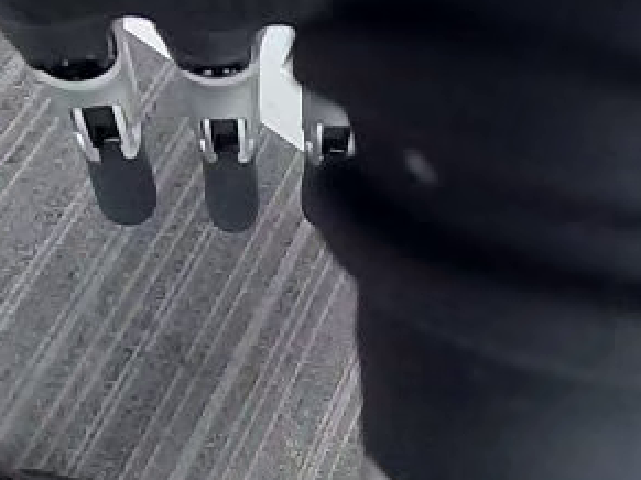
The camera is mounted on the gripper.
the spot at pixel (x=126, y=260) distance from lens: 605 millimetres
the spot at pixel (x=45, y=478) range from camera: 518 millimetres
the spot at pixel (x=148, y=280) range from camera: 607 millimetres
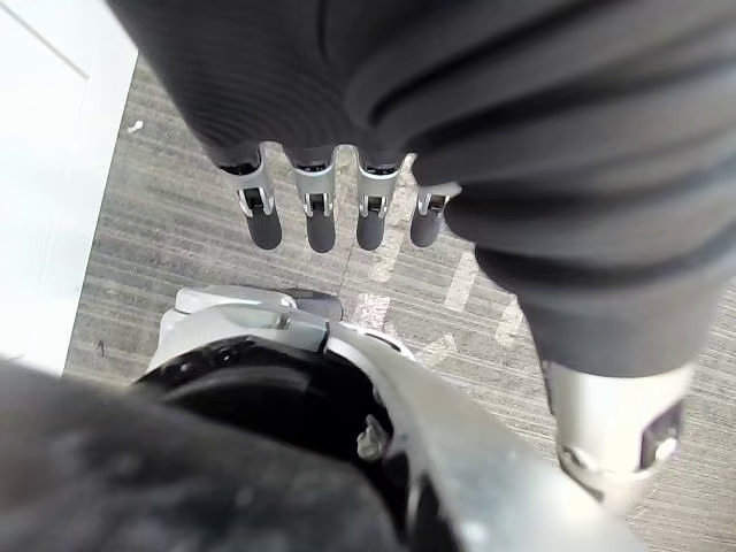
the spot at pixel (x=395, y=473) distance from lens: 65 millimetres
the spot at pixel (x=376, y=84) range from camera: 63 millimetres
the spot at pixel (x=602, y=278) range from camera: 60 millimetres
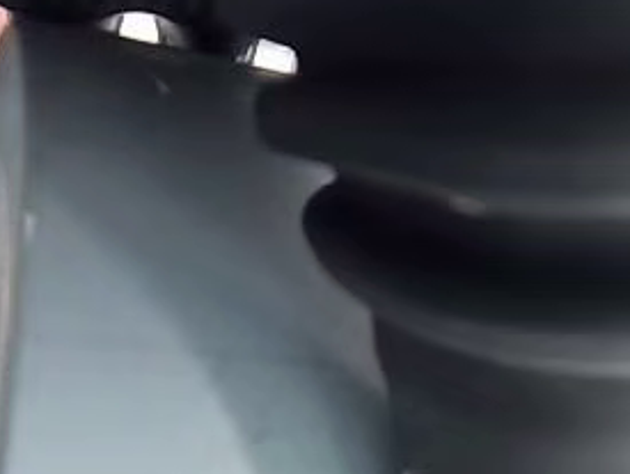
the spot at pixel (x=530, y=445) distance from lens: 66 millimetres
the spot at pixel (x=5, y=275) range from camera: 71 millimetres
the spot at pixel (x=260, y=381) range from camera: 78 millimetres
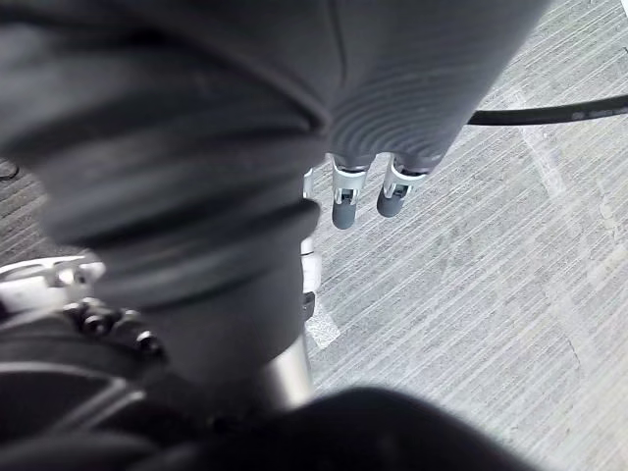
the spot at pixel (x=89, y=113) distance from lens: 46 millimetres
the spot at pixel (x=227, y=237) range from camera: 62 millimetres
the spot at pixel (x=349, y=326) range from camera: 571 millimetres
